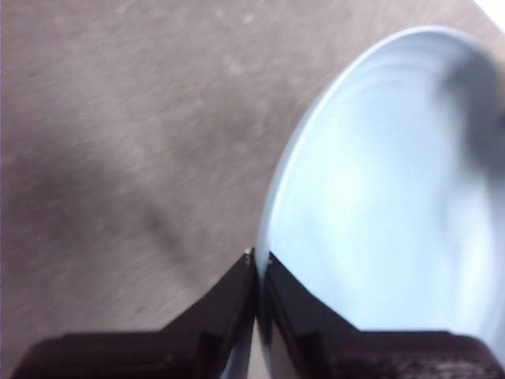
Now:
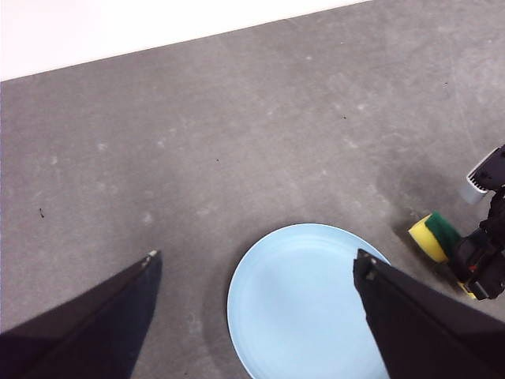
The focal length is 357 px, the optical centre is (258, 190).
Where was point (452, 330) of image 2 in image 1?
on the gripper
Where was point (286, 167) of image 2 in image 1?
[147, 93]
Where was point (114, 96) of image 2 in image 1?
out of view
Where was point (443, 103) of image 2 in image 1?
[342, 23]
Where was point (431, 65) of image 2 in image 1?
out of view
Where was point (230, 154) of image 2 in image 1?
[57, 67]
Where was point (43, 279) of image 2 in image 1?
out of view
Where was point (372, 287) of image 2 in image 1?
on the gripper
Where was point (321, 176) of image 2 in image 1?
[195, 108]
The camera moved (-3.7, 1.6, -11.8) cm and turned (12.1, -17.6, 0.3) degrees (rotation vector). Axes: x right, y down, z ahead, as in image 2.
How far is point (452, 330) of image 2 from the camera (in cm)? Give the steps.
Match in image 1: it moves with the camera, so can't triangulate
Depth by eye ≈ 7.7 cm
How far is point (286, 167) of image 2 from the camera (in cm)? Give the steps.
Match in image 1: (147, 93)
Lens distortion: small
Corrected for the turn = (147, 93) rotated by (-12.1, 17.6, -0.3) degrees = (262, 174)
Shift in x = 262 - 286 = -24 px
Pixels from centre = 262 - 258 = 4 px
Depth = (focal length * move right - pixels from centre * move ahead) / shift = (357 * (-3.7) - 4 * (-11.8)) / (-24) = (-1320.9 - (-47.2)) / (-24) = -1273.7 / (-24) = 53.1 cm
